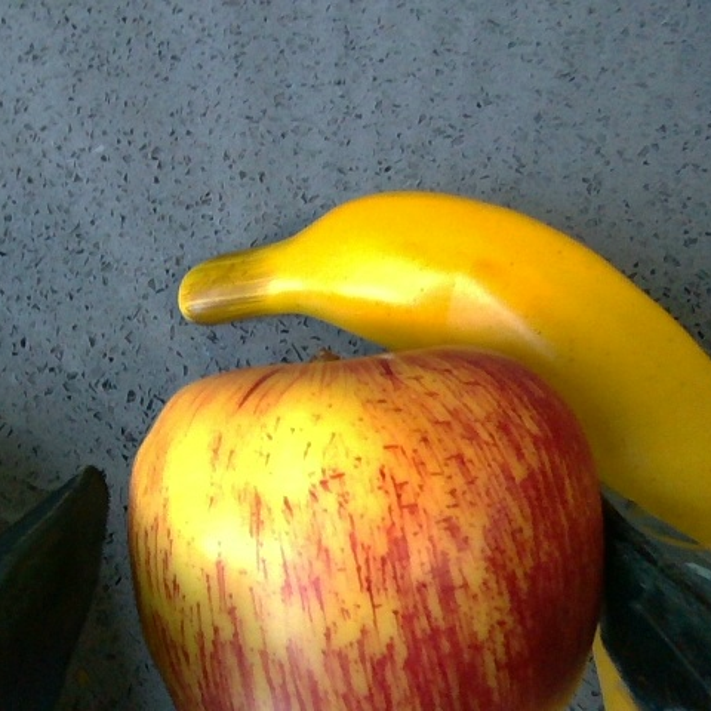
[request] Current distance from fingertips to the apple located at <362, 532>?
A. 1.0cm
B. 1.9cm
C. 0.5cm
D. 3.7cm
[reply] D
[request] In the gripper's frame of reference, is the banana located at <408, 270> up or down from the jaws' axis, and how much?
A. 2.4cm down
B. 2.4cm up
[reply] B
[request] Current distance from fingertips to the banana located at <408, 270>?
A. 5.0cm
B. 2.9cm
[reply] A
